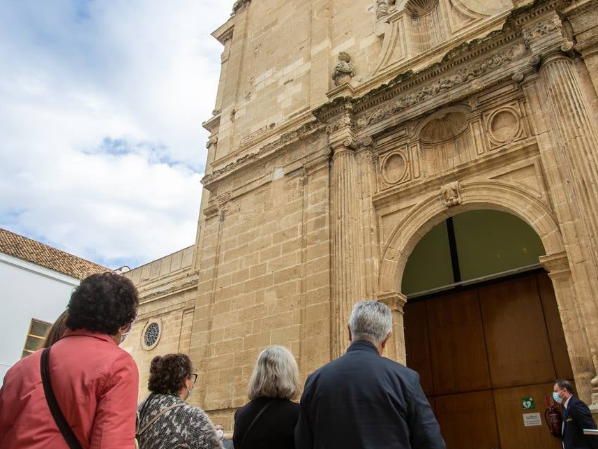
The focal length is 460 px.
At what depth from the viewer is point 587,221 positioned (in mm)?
5040

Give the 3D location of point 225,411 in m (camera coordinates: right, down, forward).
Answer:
(-1.22, 3.15, 7.57)

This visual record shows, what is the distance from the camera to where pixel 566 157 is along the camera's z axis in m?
5.47

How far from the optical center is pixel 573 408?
13.5 ft

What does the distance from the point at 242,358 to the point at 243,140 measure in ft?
16.6

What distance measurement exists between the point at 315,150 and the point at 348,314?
3.52 meters

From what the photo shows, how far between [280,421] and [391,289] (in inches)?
182

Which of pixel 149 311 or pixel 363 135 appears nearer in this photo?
pixel 363 135

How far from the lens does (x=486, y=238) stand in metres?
8.34

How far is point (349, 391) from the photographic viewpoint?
6.76 feet

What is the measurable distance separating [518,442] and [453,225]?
383cm

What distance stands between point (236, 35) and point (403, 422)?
12.5 metres

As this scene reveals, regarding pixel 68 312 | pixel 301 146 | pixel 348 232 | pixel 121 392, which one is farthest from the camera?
pixel 301 146

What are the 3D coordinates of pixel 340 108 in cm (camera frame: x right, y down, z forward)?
(77, -210, 843)

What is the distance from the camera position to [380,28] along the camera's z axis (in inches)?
359

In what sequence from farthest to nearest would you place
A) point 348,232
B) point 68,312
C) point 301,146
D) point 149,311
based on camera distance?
point 149,311 → point 301,146 → point 348,232 → point 68,312

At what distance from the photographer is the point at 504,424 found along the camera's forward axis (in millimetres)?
6889

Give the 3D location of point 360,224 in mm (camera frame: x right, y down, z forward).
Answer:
(1011, 10, 7379)

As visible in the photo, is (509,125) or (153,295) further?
(153,295)

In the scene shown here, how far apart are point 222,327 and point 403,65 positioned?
228 inches

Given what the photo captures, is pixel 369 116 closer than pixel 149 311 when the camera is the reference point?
Yes

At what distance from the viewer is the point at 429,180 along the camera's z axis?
698cm

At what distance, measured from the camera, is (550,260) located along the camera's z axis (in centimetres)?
528
